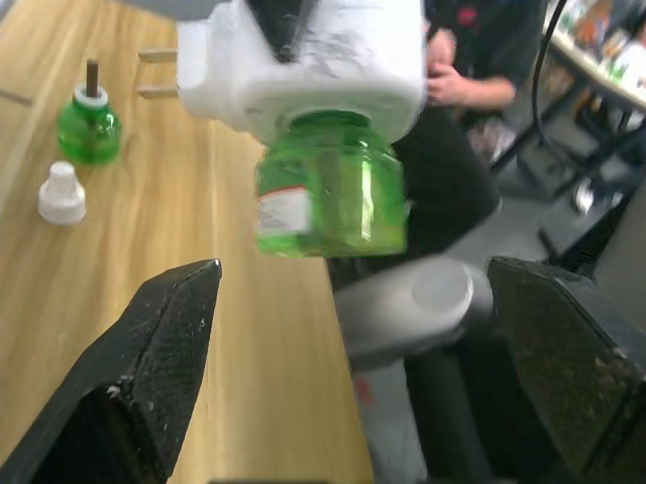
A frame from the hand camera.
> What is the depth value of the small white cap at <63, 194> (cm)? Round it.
26
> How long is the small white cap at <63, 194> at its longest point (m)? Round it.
0.04
